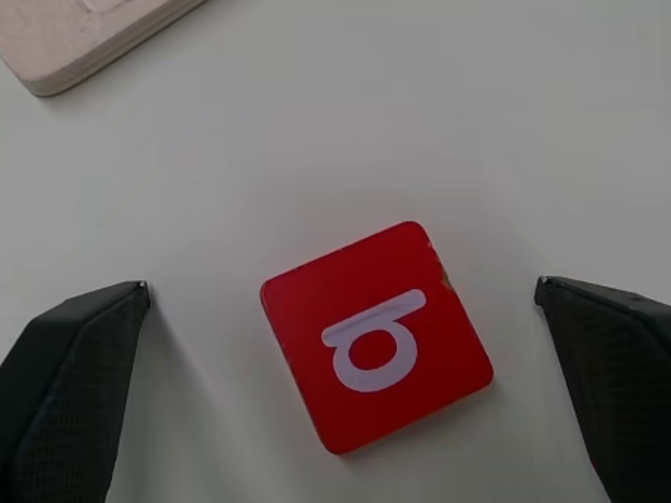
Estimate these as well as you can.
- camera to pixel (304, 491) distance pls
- Its depth is about 10.0 centimetres.
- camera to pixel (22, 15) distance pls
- Its depth is about 10.7 centimetres.
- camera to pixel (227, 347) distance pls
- Its depth is about 10.2 centimetres.
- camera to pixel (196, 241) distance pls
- Its depth is about 10.6 centimetres.
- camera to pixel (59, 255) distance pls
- Its depth is about 10.3 centimetres.
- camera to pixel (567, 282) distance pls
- Its depth is about 9.4 centimetres.
